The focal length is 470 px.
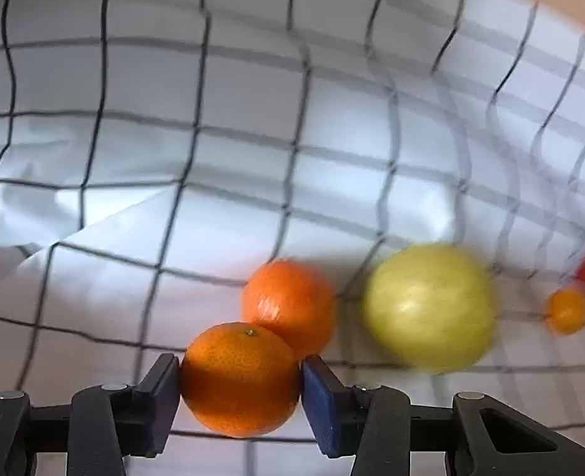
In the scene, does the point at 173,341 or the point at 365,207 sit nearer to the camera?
the point at 173,341

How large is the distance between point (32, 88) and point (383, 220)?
18.4cm

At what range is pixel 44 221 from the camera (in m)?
0.19

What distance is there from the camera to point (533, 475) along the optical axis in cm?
6.3

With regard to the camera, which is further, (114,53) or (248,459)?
(114,53)

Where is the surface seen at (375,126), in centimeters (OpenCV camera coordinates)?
(4.1, -5.4, 22.2)

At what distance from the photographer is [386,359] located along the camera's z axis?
222 millimetres

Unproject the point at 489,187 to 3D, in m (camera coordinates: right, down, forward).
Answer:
(0.113, -0.029, 0.252)

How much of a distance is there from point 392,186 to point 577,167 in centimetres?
19.4

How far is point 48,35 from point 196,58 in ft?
0.24

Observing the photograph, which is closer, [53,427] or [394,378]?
[53,427]

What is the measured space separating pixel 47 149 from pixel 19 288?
0.07 metres

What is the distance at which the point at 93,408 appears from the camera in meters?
0.08

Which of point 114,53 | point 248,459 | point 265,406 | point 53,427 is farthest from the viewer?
point 114,53

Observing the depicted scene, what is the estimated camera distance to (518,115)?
0.937 feet

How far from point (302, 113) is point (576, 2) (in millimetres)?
206

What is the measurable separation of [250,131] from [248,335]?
0.11 m

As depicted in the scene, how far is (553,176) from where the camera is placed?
0.31 metres

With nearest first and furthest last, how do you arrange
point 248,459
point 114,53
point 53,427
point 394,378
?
1. point 53,427
2. point 248,459
3. point 114,53
4. point 394,378

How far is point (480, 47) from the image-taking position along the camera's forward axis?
25.5cm

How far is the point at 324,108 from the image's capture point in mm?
215

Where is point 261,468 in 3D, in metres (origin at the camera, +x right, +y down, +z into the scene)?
(-0.010, 0.089, 0.167)

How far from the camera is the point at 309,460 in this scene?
0.574 ft
